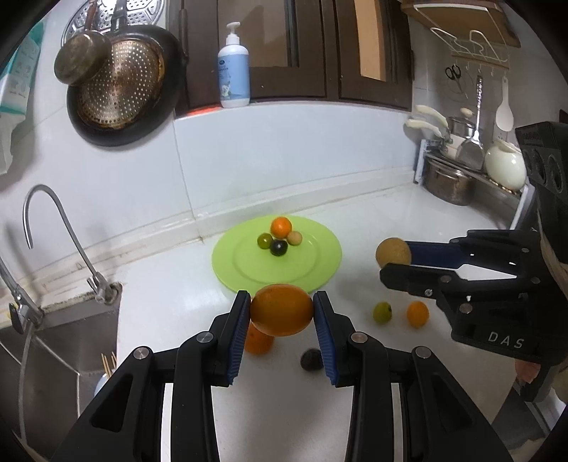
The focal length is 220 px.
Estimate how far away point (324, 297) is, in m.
0.110
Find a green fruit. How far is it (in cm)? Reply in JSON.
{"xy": [382, 312], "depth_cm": 24.4}
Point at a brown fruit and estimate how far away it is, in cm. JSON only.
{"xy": [392, 251], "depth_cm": 13.6}
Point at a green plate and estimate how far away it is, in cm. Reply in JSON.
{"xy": [249, 274], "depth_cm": 33.7}
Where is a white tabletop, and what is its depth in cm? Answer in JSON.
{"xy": [170, 284], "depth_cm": 32.9}
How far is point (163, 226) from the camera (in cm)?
39.5
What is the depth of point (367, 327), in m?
0.253
